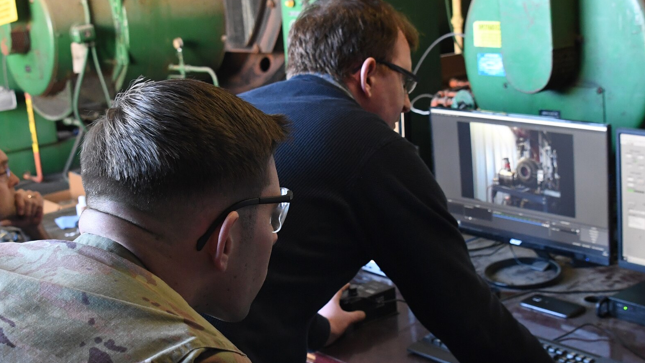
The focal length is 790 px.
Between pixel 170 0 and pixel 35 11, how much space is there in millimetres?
517

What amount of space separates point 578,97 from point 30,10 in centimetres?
210

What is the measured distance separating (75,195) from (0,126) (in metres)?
0.72

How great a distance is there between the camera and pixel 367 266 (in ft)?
6.94

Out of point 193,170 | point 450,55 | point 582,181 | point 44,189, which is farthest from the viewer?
point 44,189

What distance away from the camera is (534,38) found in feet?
6.85

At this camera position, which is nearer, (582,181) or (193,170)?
(193,170)

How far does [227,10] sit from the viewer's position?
3.04m

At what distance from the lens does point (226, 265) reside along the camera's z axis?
0.93 metres

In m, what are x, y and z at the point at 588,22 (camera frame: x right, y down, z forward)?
(0.70, -0.42, 2.06)

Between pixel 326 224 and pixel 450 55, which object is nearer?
pixel 326 224

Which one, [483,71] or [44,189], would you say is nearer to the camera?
[483,71]

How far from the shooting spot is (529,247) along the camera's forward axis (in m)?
2.03

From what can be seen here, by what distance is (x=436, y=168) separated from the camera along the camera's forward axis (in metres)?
2.21

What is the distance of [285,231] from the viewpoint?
133 centimetres

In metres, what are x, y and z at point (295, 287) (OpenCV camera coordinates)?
(-0.05, 0.18, 1.34)

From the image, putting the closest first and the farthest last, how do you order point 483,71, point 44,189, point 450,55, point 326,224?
point 326,224 < point 483,71 < point 450,55 < point 44,189

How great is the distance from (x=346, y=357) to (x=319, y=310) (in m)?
0.12

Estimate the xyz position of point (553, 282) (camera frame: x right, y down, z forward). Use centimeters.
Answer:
(58, 26, 198)

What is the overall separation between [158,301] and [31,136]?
3.35 m

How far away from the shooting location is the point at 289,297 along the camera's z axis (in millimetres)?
1340

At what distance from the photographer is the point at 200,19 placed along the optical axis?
3.11 metres

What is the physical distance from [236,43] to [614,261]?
5.46 feet
